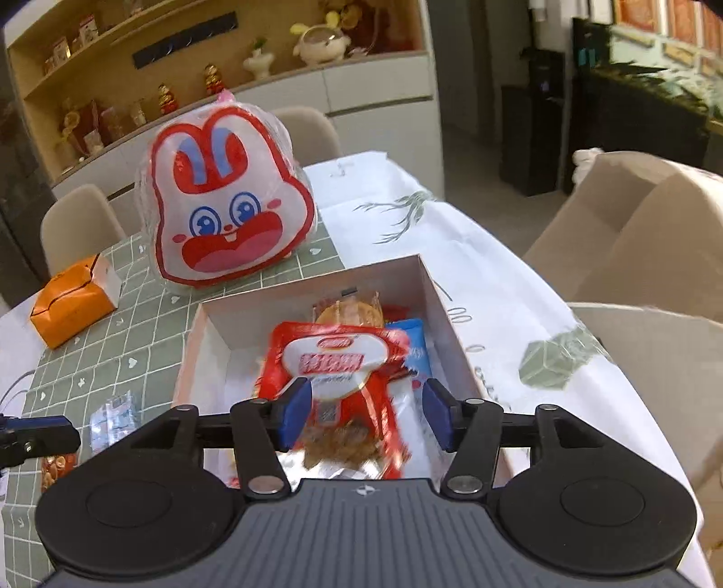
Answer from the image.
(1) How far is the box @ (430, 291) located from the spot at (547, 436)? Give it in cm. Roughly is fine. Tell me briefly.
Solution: Around 19 centimeters.
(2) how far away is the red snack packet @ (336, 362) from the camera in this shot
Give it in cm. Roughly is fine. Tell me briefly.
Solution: About 20 centimeters.
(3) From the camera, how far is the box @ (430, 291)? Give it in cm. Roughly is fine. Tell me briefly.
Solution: Estimated at 25 centimeters.
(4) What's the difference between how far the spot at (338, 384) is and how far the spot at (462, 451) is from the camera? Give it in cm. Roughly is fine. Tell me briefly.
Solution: by 12 centimeters
